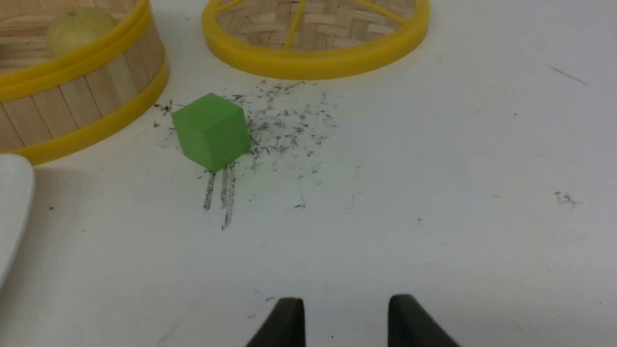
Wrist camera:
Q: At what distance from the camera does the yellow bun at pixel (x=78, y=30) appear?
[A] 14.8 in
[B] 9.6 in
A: [A]
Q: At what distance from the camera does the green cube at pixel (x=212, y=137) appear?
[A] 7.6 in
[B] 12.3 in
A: [B]
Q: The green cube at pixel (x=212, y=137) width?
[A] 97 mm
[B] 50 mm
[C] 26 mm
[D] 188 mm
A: [B]
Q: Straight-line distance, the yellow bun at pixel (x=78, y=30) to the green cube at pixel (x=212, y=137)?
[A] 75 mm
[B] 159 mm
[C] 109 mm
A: [B]
